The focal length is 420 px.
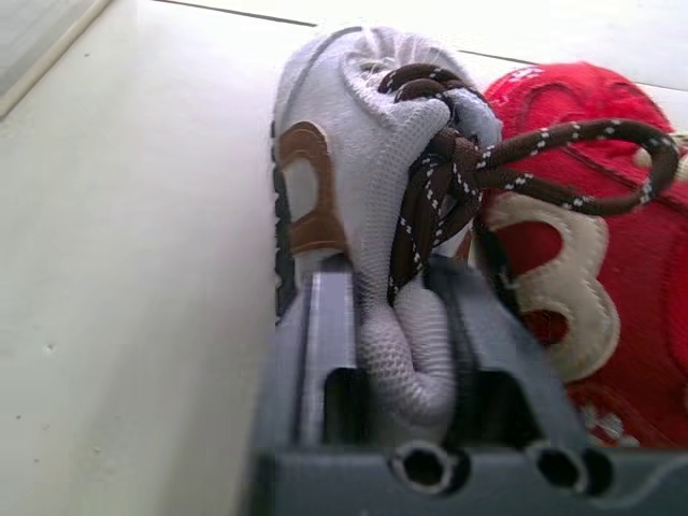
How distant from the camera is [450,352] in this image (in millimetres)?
65

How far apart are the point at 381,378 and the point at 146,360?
0.280 feet

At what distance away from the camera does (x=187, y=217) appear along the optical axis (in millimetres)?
147

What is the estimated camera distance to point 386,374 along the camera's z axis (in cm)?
6.4

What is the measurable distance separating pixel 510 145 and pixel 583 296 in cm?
4.3

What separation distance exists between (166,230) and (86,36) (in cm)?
12.4

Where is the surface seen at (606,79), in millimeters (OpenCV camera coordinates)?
(62, -43, 99)

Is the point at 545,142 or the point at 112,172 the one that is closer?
the point at 545,142

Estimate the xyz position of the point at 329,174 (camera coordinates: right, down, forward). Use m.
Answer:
(-0.004, -0.017, 0.087)

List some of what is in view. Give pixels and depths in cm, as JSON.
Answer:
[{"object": "grey shoe", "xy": [355, 139], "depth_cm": 8.4}, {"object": "red shoe", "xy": [574, 101], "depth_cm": 9.4}]

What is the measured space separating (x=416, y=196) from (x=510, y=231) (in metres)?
0.038

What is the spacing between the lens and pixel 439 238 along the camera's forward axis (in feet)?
0.268

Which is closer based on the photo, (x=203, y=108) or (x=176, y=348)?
(x=176, y=348)

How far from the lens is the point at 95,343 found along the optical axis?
4.81 inches

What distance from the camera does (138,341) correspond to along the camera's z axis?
123 mm

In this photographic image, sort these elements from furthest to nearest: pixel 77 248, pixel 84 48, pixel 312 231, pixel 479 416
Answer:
1. pixel 84 48
2. pixel 77 248
3. pixel 312 231
4. pixel 479 416

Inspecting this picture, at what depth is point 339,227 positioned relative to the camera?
84 millimetres

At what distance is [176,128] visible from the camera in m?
0.169
